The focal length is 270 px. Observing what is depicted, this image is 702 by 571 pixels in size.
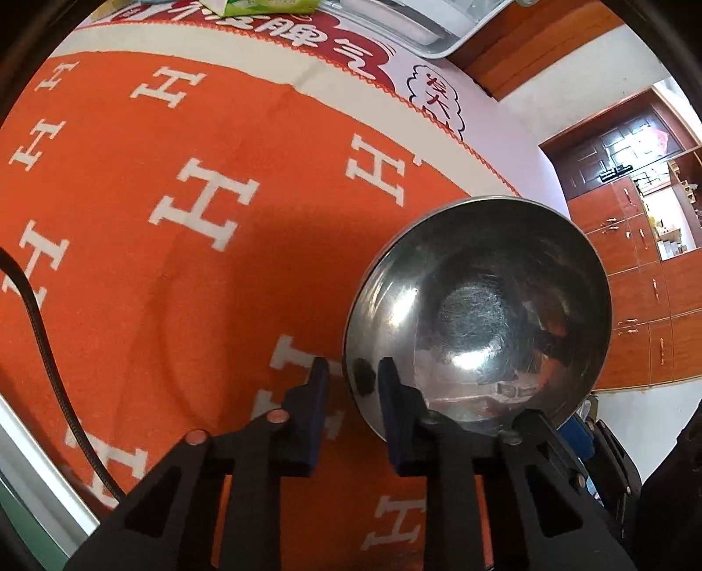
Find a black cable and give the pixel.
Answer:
[36,317]

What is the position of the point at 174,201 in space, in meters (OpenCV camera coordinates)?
(-0.089, -0.049, 0.110)

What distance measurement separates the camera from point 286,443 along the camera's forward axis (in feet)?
0.226

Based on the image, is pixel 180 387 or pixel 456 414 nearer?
pixel 180 387

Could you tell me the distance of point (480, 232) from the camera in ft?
0.344

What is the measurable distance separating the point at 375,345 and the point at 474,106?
0.410m

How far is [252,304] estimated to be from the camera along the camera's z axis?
0.397 feet

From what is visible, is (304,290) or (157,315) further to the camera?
(304,290)

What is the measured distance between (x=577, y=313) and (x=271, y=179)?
0.584 ft

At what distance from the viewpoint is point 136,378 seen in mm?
89

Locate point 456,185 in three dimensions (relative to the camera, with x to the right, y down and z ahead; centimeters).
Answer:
(9.7, -10.1, 21.4)

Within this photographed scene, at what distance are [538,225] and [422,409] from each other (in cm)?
8.9

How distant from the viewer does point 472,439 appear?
0.065 m

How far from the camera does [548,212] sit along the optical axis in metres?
0.084

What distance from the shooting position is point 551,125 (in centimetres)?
38.9

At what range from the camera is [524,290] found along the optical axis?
4.54 inches

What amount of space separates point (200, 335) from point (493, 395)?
146 millimetres

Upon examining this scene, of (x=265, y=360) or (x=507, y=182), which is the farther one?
(x=507, y=182)
